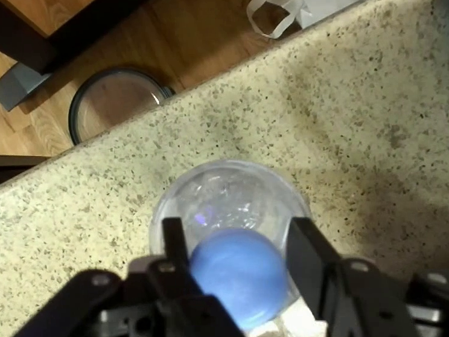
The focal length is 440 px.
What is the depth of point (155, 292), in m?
0.116
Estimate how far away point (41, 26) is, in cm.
120.3
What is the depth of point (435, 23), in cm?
36.0
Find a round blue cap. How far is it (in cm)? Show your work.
Location: (236, 262)
Endpoints: (207, 236), (280, 309)
Size in pixels = √((280 - 207)² + (309 - 236)²) = 103 px
True size ≈ 3.6 cm
Depth = focal length × true size / size in pixels = 440 × 3.6 / 103 = 15.4 cm
